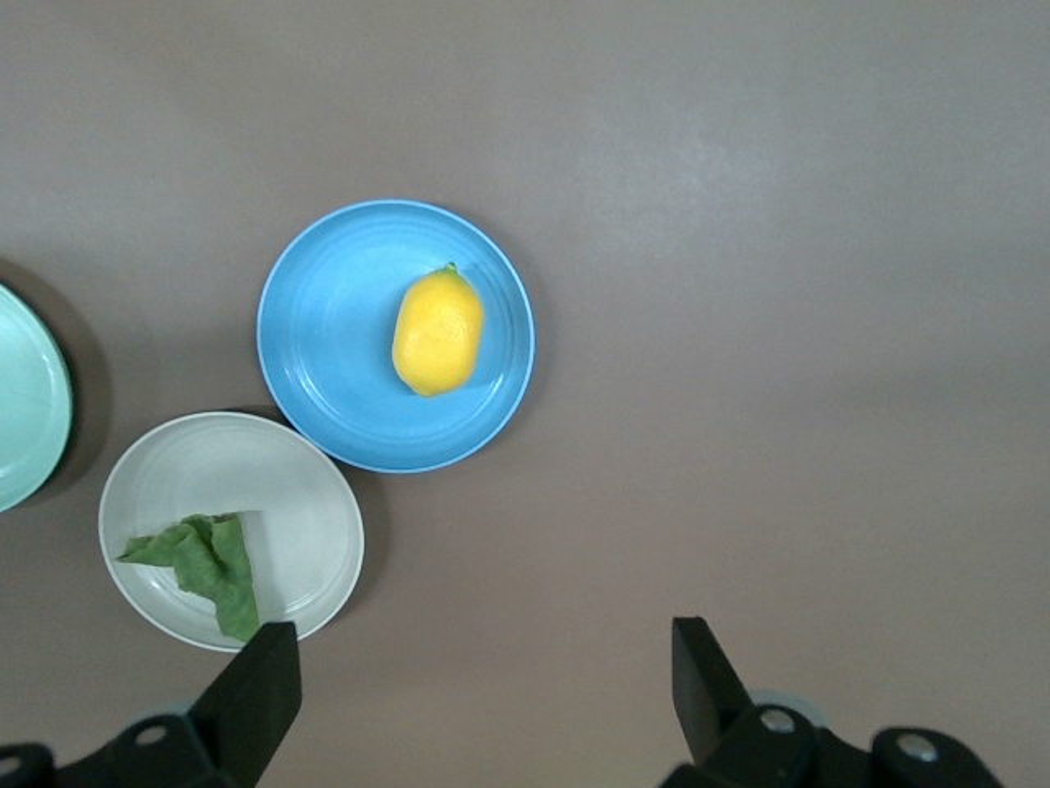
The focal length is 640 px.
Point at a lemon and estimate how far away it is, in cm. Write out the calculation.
Pixel: (443, 312)
Edges: (426, 396), (451, 262)
Apparent size = √((451 − 426)² + (396 − 262)²) = 136 px
Actual size ≈ 9.5 cm
Depth = focal length × actual size / apparent size = 640 × 9.5 / 136 = 44.7 cm
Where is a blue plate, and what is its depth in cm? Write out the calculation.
Pixel: (337, 286)
Edges: (258, 336), (534, 336)
Apparent size = 534 − 258 = 276 px
Actual size ≈ 19.8 cm
Depth = focal length × actual size / apparent size = 640 × 19.8 / 276 = 45.9 cm
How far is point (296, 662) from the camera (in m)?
0.149
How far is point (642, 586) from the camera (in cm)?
53.5
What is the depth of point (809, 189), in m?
0.473
